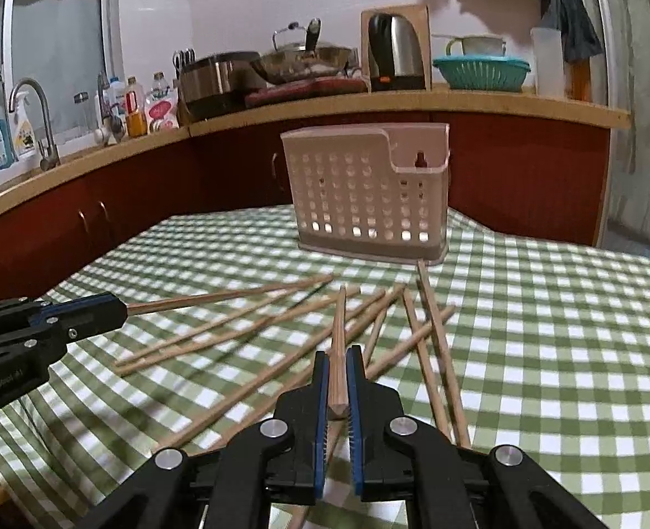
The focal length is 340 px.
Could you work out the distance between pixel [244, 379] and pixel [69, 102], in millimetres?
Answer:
around 1651 mm
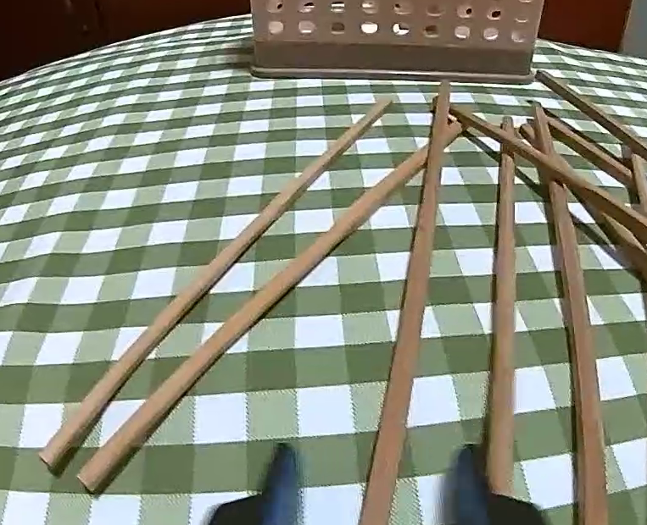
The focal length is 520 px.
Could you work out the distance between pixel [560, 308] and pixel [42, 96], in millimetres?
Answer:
around 372 mm
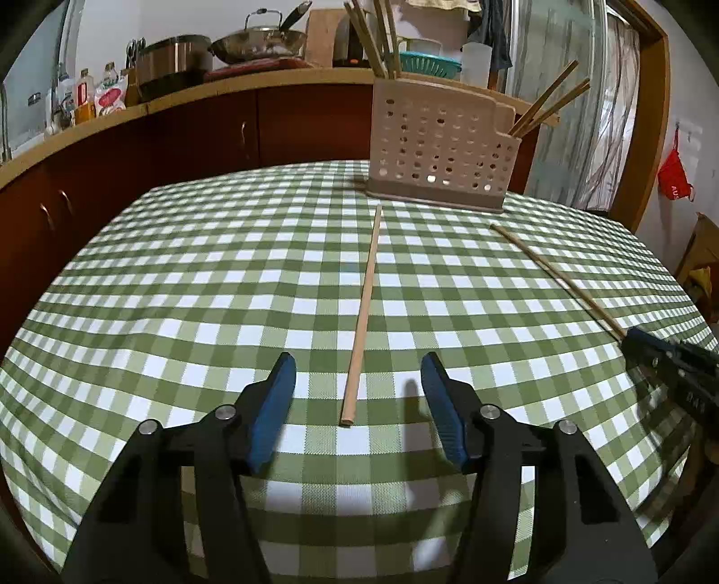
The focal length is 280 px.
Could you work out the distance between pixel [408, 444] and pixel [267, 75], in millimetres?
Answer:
around 709 mm
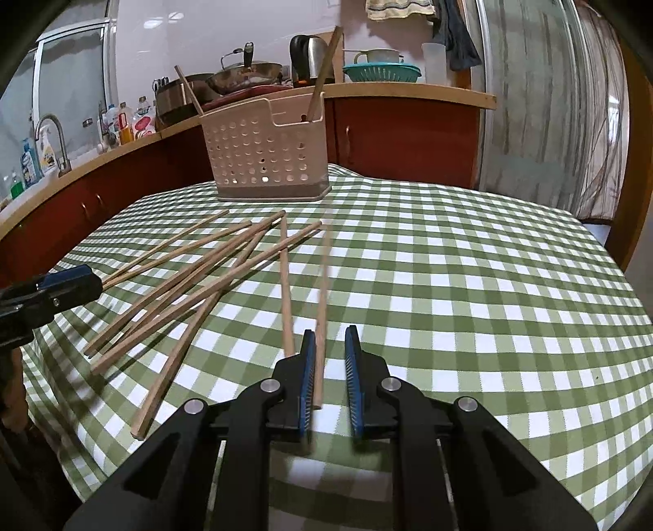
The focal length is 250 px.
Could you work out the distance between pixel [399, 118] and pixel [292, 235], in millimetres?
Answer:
around 483 mm
